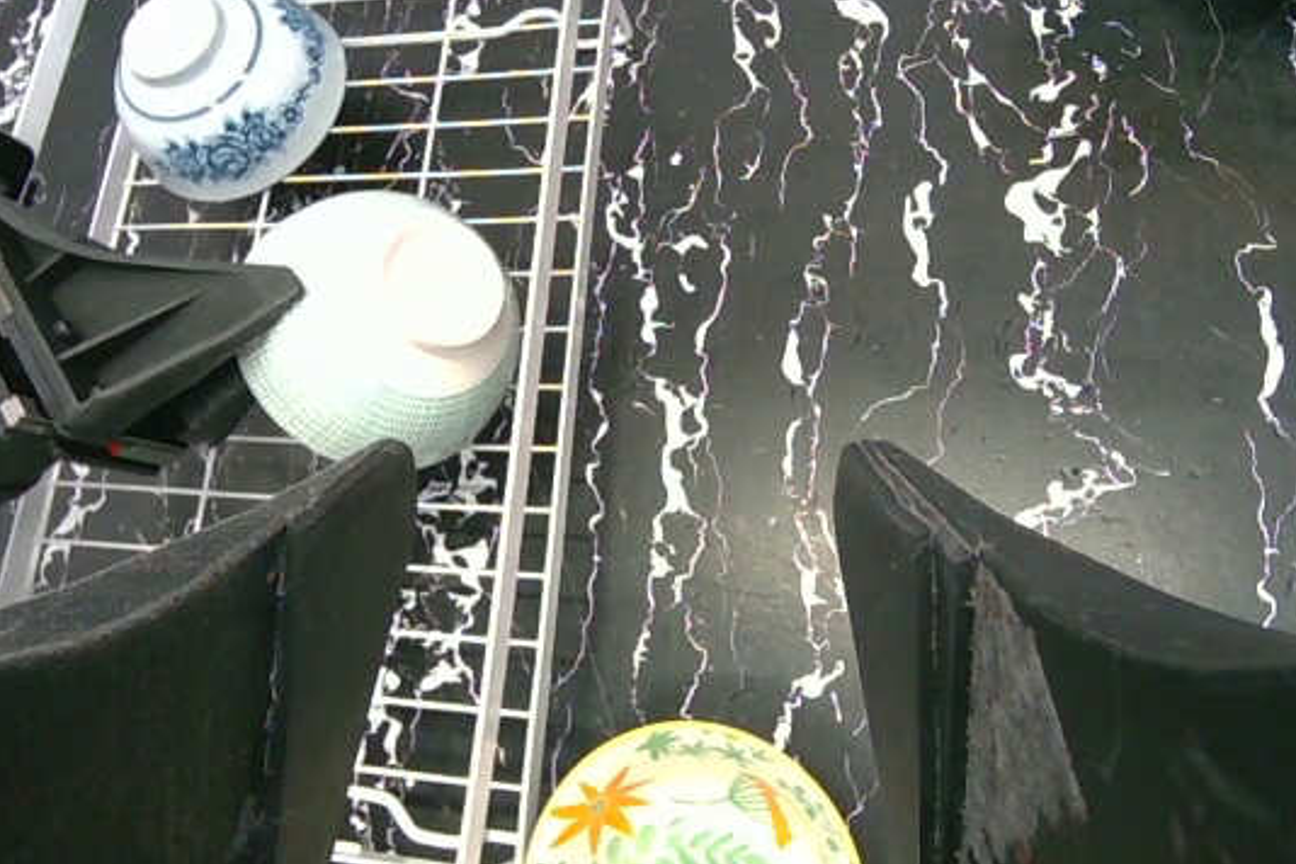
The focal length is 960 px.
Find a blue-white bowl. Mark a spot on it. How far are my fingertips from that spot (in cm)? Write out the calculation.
Where the fingertips would meet: at (624, 456), depth: about 14.9 cm
Blue-white bowl: at (229, 83), depth: about 43.7 cm
Ahead = object depth - fingertip depth = 43.7 - 14.9 = 28.8 cm
Right of the fingertips: about -19.8 cm
Down from the fingertips: about -13.9 cm
Distance = sqrt(ahead^2 + right^2 + down^2) = sqrt(28.8^2 + (-19.8)^2 + (-13.9)^2) = 37.6 cm
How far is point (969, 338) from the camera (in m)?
0.420
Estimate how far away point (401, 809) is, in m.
0.384
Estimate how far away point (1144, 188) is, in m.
0.424
